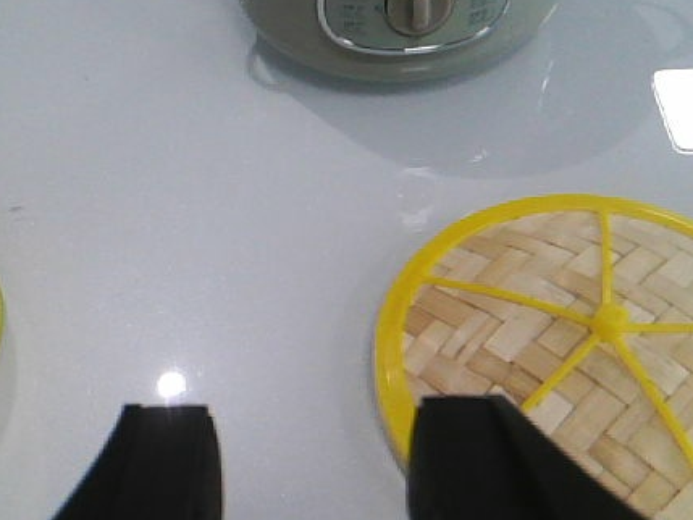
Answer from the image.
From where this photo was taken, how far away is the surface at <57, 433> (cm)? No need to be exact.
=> approx. 41 cm
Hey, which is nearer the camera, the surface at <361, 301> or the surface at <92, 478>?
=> the surface at <92, 478>
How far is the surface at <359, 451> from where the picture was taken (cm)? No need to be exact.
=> approx. 40 cm
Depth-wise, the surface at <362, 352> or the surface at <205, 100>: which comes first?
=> the surface at <362, 352>
